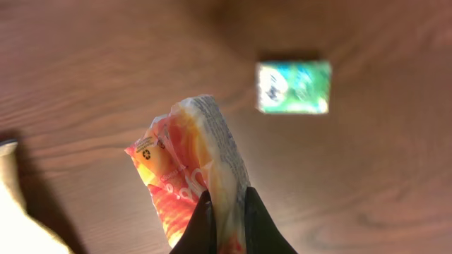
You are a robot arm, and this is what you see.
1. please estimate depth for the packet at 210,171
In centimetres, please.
8.7
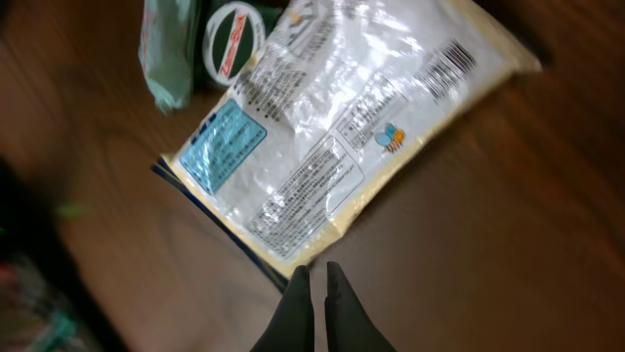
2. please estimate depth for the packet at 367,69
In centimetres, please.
16.3
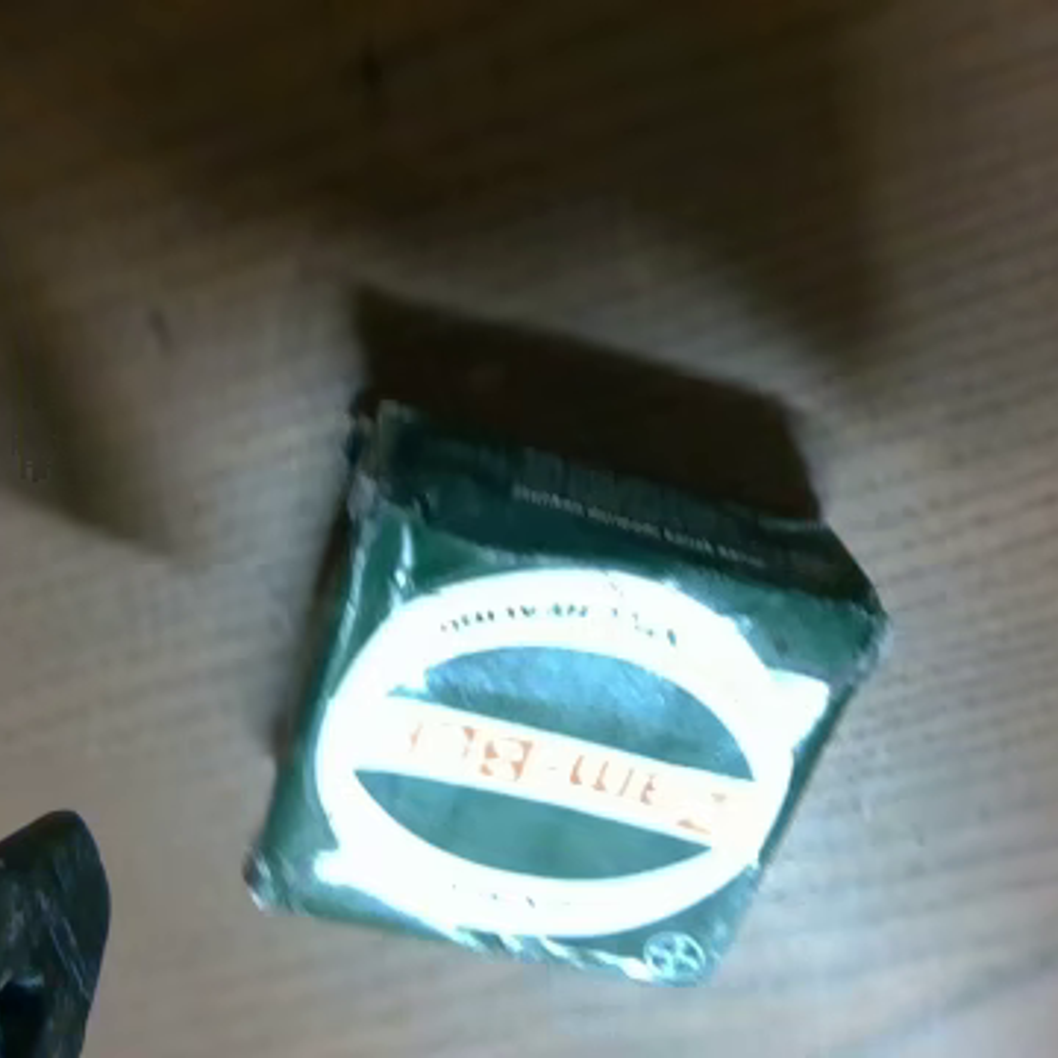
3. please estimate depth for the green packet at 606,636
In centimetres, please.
10.3
